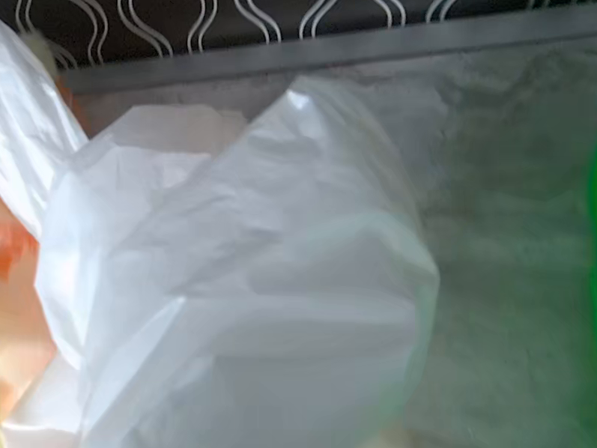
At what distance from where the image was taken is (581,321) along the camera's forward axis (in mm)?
297

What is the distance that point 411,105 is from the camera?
34.5 centimetres

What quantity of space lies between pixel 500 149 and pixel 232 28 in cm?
19.2

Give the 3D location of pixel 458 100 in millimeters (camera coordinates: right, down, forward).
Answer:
(90, -69, 345)

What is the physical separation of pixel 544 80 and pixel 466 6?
0.246 ft

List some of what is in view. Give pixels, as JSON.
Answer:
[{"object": "white bag", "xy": [246, 312]}]

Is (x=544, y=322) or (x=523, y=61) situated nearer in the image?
(x=544, y=322)

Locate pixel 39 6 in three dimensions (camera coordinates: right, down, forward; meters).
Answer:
(-0.189, -0.150, 0.339)

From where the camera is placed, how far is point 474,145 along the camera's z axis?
33.4 cm

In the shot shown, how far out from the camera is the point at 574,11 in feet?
1.234

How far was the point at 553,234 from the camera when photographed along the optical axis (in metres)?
0.314

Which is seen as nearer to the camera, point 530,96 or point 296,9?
point 530,96

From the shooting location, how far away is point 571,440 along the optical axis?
0.278 metres

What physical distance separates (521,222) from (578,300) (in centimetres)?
4.5

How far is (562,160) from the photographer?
32.9cm

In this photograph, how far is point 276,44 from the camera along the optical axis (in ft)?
1.221

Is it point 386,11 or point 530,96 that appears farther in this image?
point 386,11

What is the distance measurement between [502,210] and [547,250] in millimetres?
29
